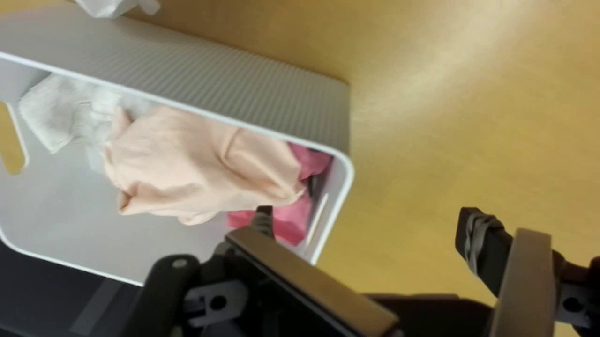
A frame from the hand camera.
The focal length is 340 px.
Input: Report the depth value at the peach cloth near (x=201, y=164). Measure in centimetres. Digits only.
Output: 34.9
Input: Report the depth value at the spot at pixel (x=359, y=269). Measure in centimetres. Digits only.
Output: 61.7
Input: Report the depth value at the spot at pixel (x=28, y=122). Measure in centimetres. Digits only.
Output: 40.6
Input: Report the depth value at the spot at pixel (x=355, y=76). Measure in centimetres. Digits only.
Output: 40.1
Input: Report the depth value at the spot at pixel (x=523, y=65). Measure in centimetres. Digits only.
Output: 36.3
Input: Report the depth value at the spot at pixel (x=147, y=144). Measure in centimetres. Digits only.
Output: 36.3
